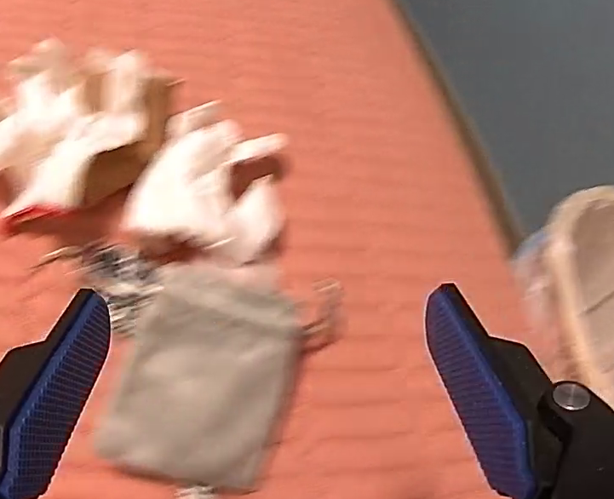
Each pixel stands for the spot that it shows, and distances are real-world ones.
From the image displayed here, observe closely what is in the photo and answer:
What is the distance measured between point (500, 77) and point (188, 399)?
1.006 metres

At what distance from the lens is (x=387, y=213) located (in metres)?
0.339

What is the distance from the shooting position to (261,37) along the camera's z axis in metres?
0.398

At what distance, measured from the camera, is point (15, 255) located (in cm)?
25.0

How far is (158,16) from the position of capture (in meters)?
0.379

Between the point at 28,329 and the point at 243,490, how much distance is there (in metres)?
0.130

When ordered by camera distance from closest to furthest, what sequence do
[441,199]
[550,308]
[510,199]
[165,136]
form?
[165,136] < [550,308] < [441,199] < [510,199]

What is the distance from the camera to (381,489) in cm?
24.6

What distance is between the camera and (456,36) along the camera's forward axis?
3.731 ft

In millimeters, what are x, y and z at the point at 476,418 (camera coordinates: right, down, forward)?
(33, 33, 95)

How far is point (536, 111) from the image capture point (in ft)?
3.051

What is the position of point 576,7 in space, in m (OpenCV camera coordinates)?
(0.498, -0.410, 0.784)

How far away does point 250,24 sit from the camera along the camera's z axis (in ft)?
1.324

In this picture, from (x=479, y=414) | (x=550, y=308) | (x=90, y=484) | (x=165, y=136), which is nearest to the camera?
(x=479, y=414)

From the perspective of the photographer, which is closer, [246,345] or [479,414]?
[479,414]

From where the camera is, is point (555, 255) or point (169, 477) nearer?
point (169, 477)

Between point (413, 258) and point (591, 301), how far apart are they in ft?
0.982

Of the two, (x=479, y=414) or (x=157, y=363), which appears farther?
(x=157, y=363)

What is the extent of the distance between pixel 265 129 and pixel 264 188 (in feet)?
0.228

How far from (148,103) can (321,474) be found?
8.76 inches

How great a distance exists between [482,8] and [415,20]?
0.286m

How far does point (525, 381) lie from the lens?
3.50 inches

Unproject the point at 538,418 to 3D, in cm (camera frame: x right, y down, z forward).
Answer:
(3.9, 3.0, 8.0)
